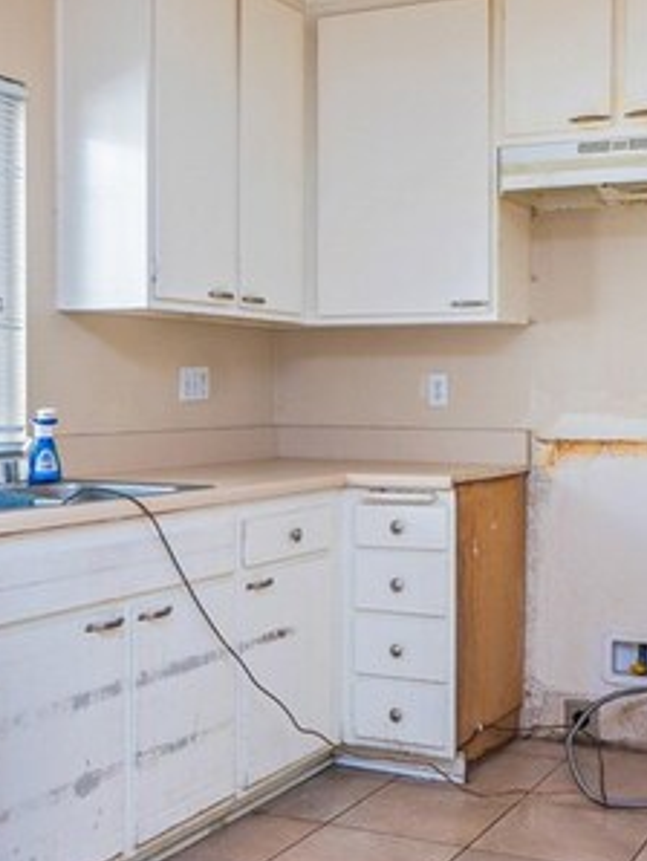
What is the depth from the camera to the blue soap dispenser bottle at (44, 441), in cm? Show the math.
Edges: (41, 407), (44, 484)
Real size across the view: about 18.9 cm
Size in the image = sqrt((44 - 41)^2 + (484 - 407)^2) = 77 px
Focal length: about 1150 px
Depth = focal length * real size / size in the image = 1150 * 18.9 / 77 = 282.3 cm
